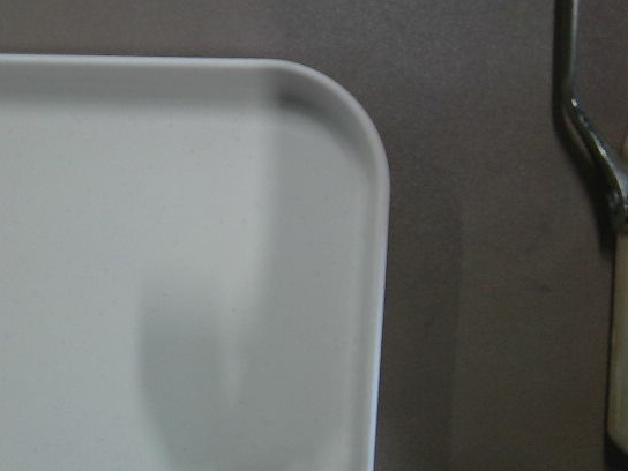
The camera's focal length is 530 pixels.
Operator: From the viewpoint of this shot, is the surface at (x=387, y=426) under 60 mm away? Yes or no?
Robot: no
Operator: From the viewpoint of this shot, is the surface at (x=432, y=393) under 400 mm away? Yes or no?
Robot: yes
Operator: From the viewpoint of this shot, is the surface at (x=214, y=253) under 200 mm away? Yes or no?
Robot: yes
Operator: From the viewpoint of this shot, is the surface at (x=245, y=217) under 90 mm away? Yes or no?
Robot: no
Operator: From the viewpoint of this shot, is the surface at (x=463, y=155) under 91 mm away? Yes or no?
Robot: no
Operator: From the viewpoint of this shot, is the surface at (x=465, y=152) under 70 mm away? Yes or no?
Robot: no
